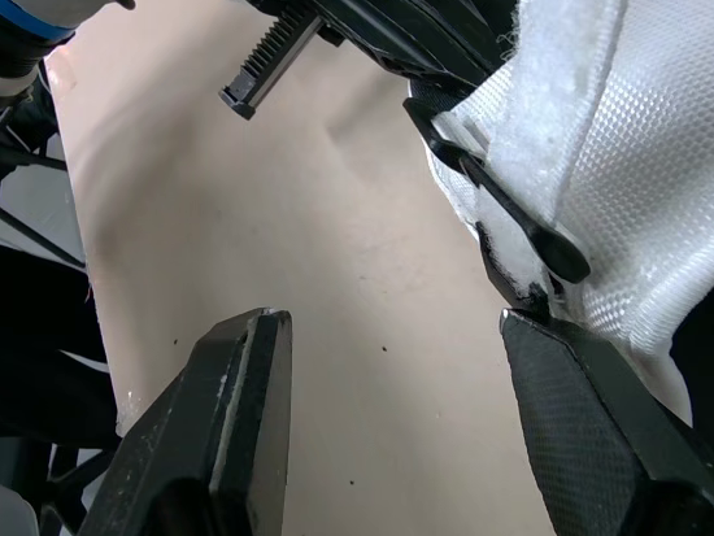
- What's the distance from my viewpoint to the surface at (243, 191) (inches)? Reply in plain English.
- Relative to the camera, the surface at (243, 191) sits at a depth of 9.2in.
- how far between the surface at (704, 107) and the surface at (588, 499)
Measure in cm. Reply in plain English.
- Going straight from the surface at (704, 107) to the surface at (588, 499) covers 5.8cm.
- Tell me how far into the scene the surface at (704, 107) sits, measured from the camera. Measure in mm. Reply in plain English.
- The range from the camera to the surface at (704, 107) is 73mm.
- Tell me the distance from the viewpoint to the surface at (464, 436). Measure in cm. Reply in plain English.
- Seen from the camera, the surface at (464, 436) lies at a depth of 14.3cm.
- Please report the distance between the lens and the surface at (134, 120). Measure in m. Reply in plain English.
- The z-distance from the camera to the surface at (134, 120) is 0.310m.
